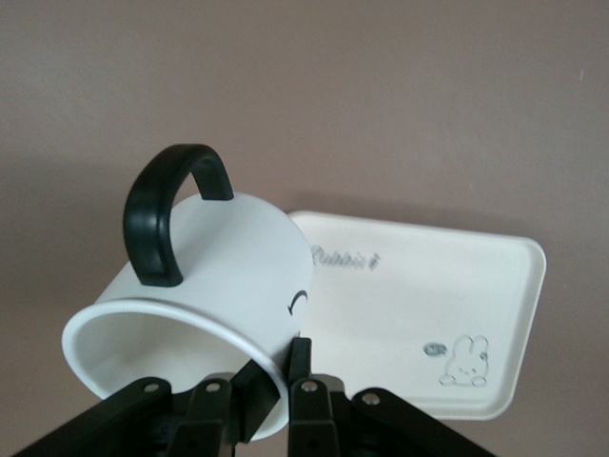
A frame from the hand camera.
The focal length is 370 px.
distance camera to the point at (265, 87) (inches): 13.5
the point at (353, 356) to the point at (130, 139) dist (inches): 12.4
distance camera to the point at (130, 139) (inches): 13.3
the point at (562, 80) z distance from camera (inches): 14.9
camera-to-point at (363, 208) distance (inches): 14.9
depth reading for the point at (431, 48) (inches): 14.0
range to the point at (452, 204) (inches): 15.3
